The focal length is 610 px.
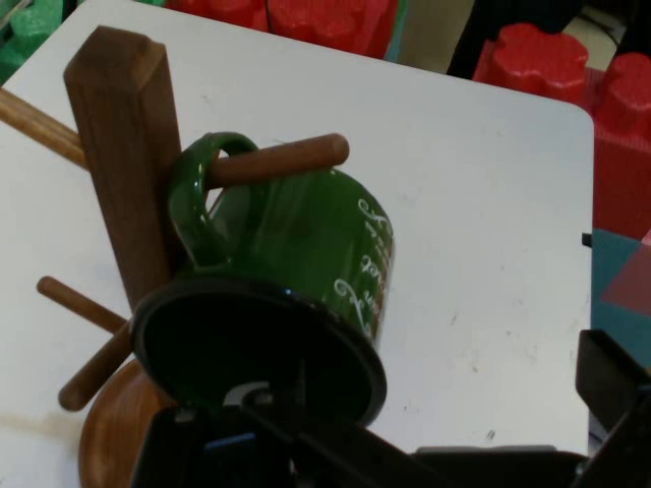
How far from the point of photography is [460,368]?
474mm

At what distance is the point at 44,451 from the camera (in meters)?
0.413

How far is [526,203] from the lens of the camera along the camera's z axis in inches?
23.07

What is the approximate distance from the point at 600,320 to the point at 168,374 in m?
0.953

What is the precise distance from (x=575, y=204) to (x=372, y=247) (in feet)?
1.412

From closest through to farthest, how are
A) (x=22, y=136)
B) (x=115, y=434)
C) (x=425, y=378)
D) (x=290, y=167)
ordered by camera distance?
1. (x=290, y=167)
2. (x=115, y=434)
3. (x=425, y=378)
4. (x=22, y=136)

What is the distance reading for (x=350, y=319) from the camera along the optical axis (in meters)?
0.190

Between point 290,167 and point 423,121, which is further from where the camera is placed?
point 423,121

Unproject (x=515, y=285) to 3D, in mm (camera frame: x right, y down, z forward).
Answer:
(161, 36, 526)

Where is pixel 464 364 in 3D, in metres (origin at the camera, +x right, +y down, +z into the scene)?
(0.107, 0.094, 0.476)

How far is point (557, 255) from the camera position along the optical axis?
549 millimetres

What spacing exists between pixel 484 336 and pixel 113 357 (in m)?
0.341

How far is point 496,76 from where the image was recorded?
31.48 inches

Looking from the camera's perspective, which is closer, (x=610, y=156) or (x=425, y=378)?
(x=425, y=378)

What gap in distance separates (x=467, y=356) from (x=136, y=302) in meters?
0.304

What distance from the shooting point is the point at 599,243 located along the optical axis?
0.906m

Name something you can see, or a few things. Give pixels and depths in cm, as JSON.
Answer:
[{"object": "smooth wooden rack", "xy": [122, 154], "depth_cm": 18.3}]

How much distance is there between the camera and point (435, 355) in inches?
18.89
